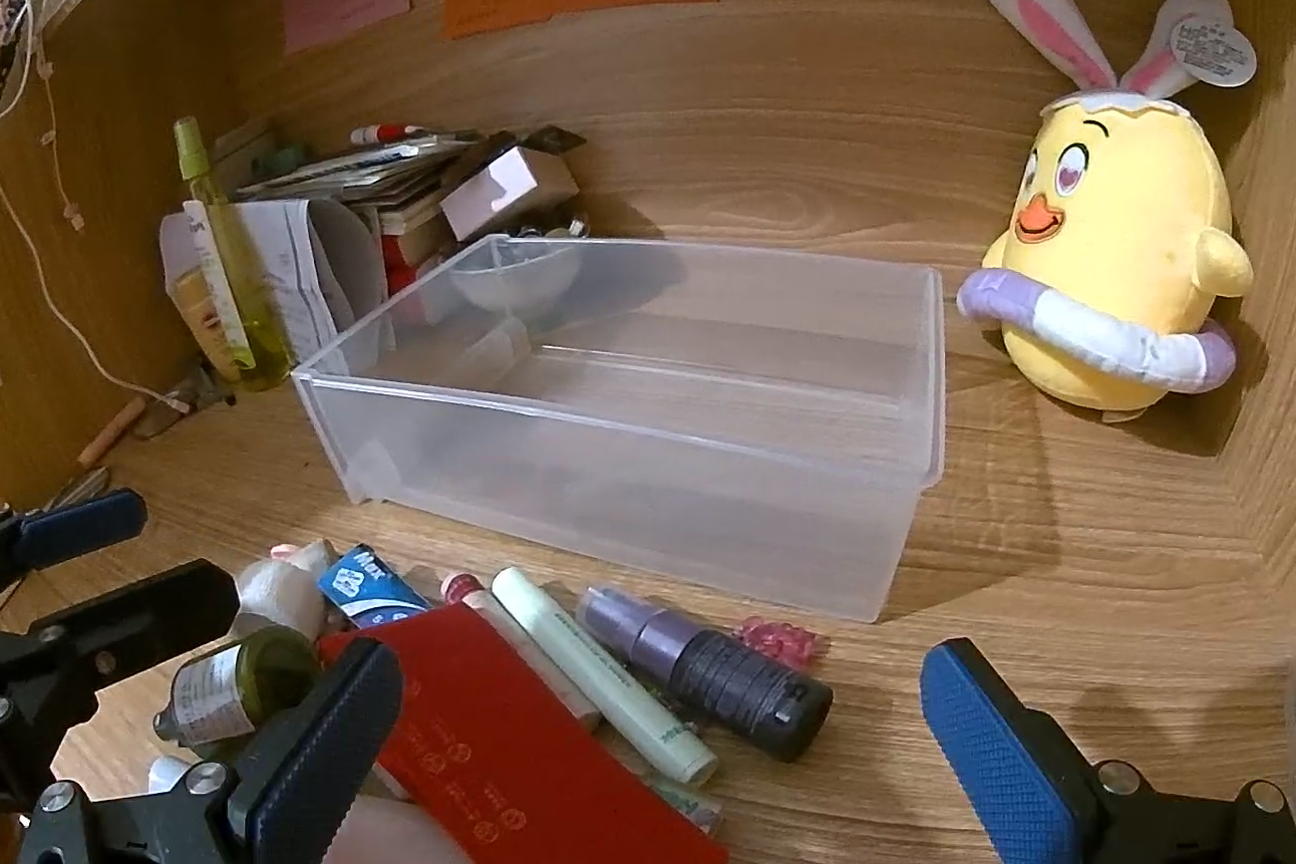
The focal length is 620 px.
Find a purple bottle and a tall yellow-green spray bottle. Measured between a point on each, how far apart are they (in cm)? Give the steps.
Purple bottle: at (710, 670), depth ≈ 17.4 cm
Tall yellow-green spray bottle: at (229, 269), depth ≈ 34.3 cm
Difference in the image plane ≈ 37.5 cm
Depth difference = 34.3 − 17.4 = 16.9 cm
Distance = √(difference in the image plane² + depth difference²) = √(37.5² + 16.9²) = 41.1 cm
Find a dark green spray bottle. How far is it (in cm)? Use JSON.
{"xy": [244, 685], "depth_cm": 14.6}
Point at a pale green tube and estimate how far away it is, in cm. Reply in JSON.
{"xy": [610, 680], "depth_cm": 18.6}
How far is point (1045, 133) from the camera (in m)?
0.244
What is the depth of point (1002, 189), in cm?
33.4
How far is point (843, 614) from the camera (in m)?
0.209
